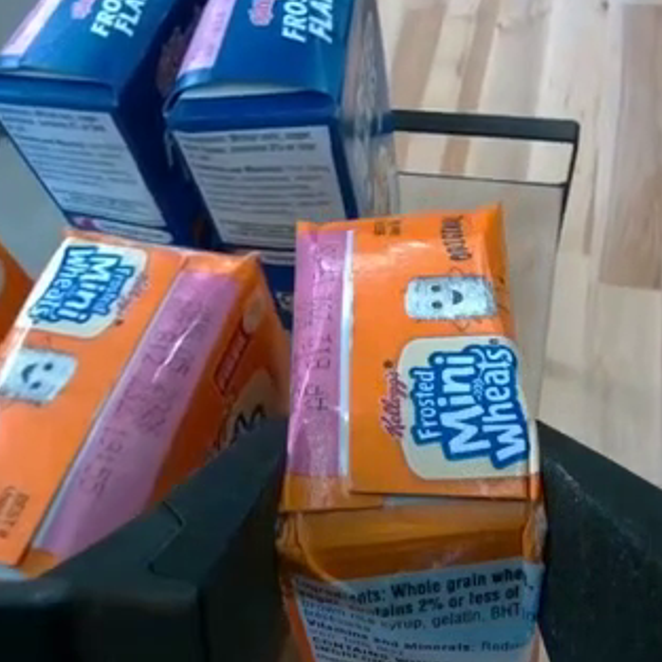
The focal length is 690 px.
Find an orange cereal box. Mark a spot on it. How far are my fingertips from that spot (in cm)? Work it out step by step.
Where the fingertips would meet: at (408, 449), depth ≈ 11.0 cm
Orange cereal box: at (413, 512), depth ≈ 8.6 cm
Ahead = object depth - fingertip depth = 8.6 - 11.0 = -2.4 cm
Right of the fingertips ≈ -0.2 cm
Down from the fingertips ≈ 0.4 cm
Distance = √(ahead² + right² + down²) = √((-2.4)² + (-0.2)² + 0.4²) = 2.4 cm
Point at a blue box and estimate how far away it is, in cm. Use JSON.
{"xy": [75, 83], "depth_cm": 16.5}
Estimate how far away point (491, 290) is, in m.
0.105
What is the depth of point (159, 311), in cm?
12.1
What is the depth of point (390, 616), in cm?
9.3
